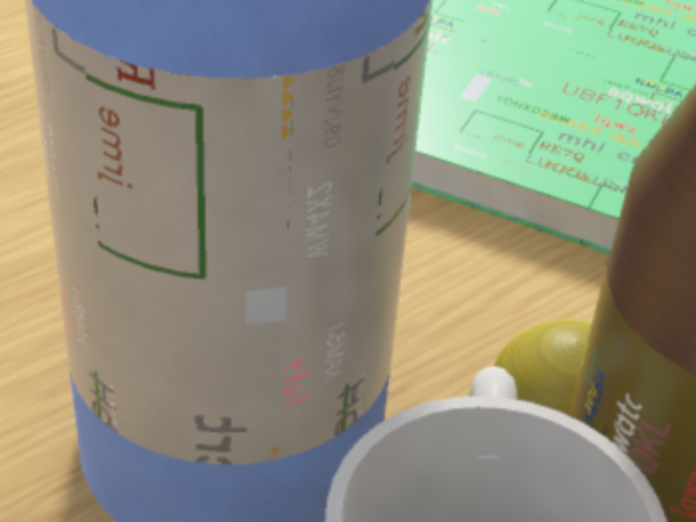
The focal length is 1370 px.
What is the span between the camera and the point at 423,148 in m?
0.480

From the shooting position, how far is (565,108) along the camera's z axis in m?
0.504

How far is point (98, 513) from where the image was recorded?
375 mm

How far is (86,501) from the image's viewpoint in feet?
1.240

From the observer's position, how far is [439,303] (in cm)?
44.6

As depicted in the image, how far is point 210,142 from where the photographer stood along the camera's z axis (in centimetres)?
27.3

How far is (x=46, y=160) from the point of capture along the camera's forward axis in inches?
12.21

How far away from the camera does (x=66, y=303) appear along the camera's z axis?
1.100 feet
